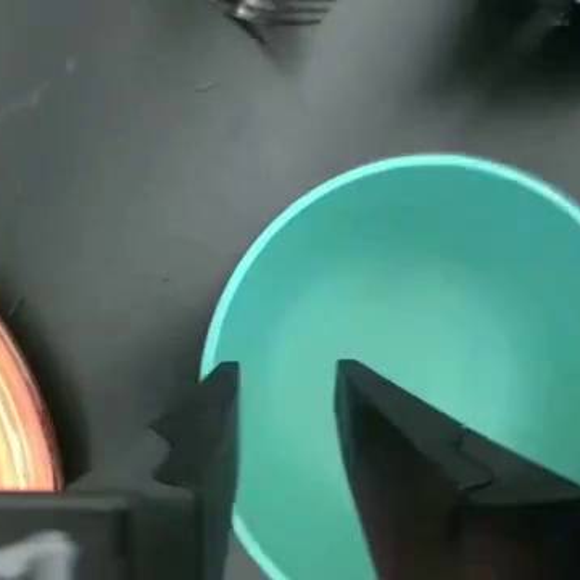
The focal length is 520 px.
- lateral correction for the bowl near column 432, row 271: right
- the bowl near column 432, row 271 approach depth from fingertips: 11 centimeters
